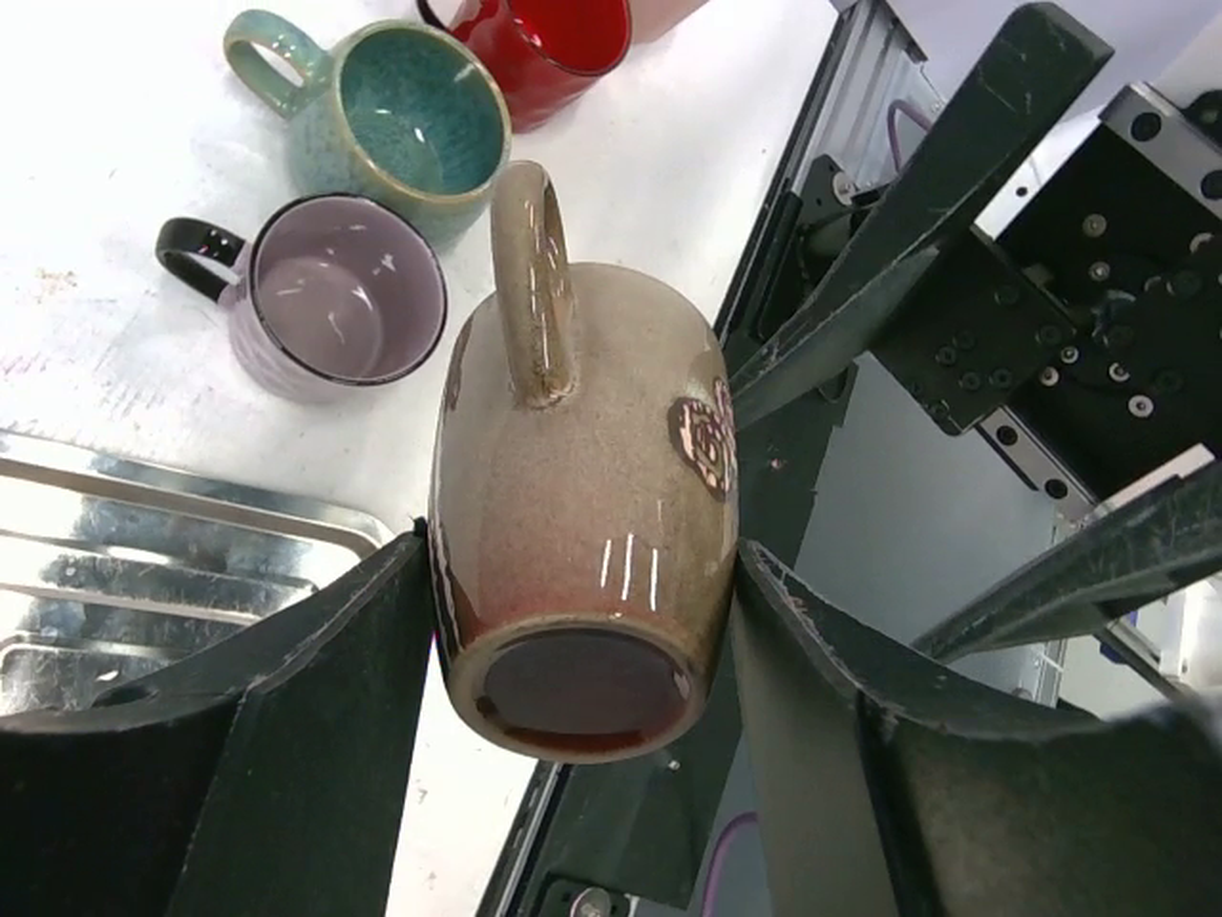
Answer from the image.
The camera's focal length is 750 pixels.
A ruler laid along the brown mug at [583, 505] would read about 9.4 cm.
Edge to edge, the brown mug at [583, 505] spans 5.4 cm.
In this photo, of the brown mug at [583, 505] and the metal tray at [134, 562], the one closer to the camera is the brown mug.
